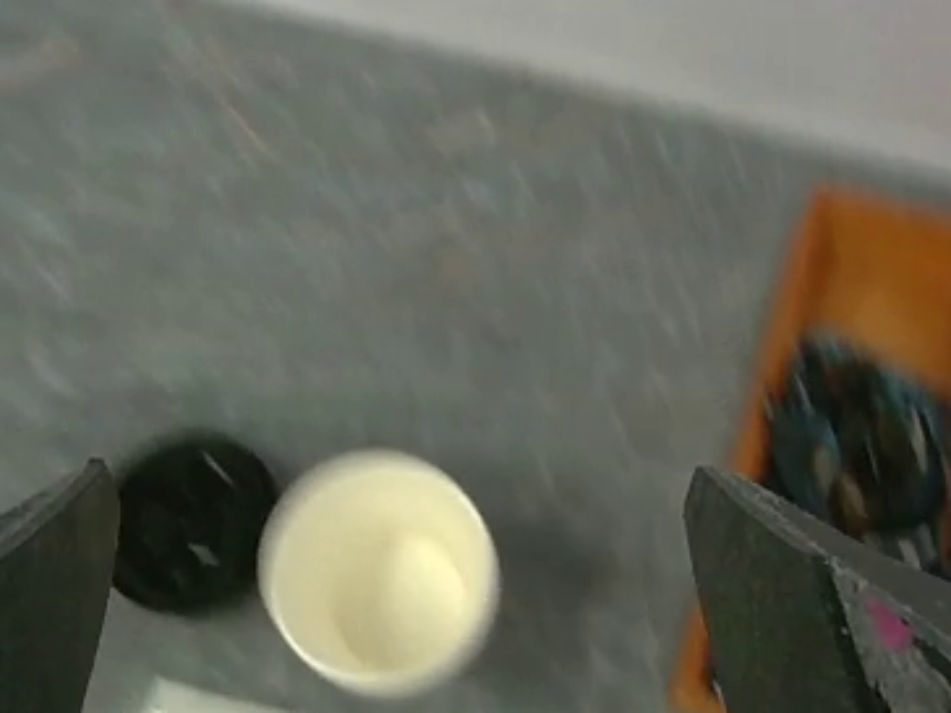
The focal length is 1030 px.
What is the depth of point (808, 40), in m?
0.528
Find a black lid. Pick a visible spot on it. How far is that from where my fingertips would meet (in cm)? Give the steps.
Where the fingertips would meet: pixel (399, 493), depth ~ 14.9 cm
Black lid: pixel (199, 492), depth ~ 50.9 cm
Forward = object depth - fingertip depth = 50.9 - 14.9 = 36.0 cm
Right of the fingertips ~ -10.4 cm
Down from the fingertips ~ 5.0 cm
Distance = sqrt(forward**2 + right**2 + down**2) = sqrt(36.0**2 + (-10.4)**2 + 5.0**2) = 37.8 cm
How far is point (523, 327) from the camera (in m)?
0.544
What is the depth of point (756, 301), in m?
0.537
